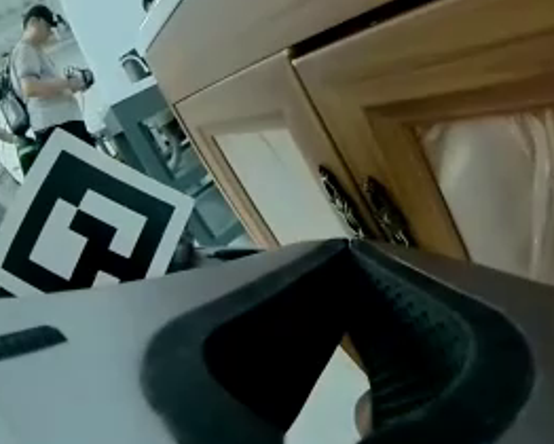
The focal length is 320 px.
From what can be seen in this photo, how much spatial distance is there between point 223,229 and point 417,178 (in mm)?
1086

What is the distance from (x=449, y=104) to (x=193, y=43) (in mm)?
220

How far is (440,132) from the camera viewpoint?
0.415 ft

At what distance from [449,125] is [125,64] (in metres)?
3.275

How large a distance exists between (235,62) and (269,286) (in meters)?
0.173

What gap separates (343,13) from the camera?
113 millimetres

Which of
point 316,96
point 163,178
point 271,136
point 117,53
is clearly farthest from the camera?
point 117,53

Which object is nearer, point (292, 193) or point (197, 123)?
point (292, 193)

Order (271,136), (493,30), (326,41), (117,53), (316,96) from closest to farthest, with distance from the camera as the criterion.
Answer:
(493,30) < (326,41) < (316,96) < (271,136) < (117,53)

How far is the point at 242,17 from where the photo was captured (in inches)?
6.61

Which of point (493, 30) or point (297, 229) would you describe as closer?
point (493, 30)

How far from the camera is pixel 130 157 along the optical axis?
1541 millimetres

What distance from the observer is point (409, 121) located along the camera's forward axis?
5.25 inches

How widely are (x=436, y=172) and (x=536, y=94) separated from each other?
69 millimetres

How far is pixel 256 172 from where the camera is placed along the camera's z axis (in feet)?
1.071

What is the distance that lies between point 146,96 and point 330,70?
0.968 metres

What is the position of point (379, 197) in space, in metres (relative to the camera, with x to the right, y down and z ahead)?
(0.058, -0.012, 0.181)

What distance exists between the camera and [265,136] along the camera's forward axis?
25.4 centimetres

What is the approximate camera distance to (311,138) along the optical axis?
20.0cm

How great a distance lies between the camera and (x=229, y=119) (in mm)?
283

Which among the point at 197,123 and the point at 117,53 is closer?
the point at 197,123

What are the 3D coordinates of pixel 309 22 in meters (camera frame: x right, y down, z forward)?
(0.012, -0.093, 0.130)

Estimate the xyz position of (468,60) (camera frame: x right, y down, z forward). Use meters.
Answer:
(0.067, -0.053, 0.088)
